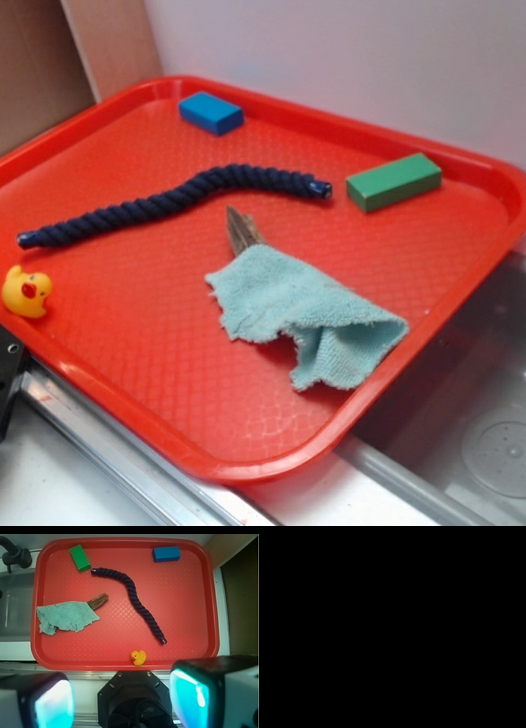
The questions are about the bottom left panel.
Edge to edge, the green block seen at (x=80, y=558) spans 32 mm.
